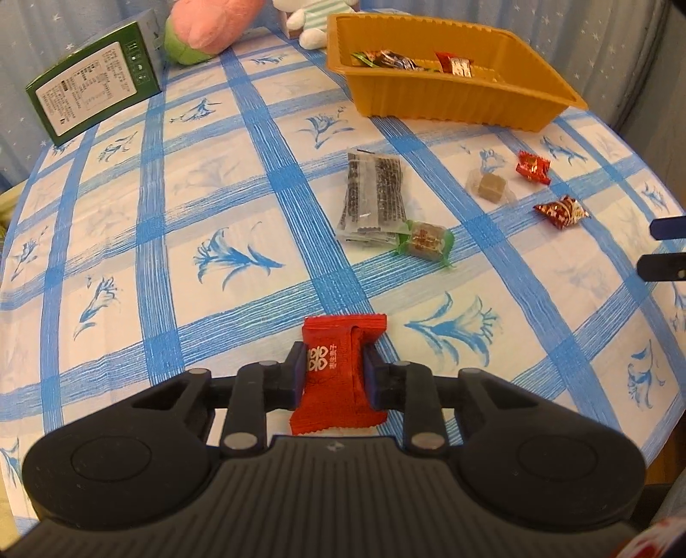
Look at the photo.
Q: Tell me which of the spot at [308, 411] and the spot at [371, 301] is more distant from the lens.
A: The spot at [371, 301]
Q: What's the distance from my viewpoint to the spot at [213, 134] (cm)?
A: 29.2cm
Q: delta depth the spot at [144, 119] vs the spot at [589, 282] (cm)?
A: 14.1cm
Q: Is the spot at [521, 126] or the spot at [142, 77] the nearer one?
A: The spot at [521, 126]
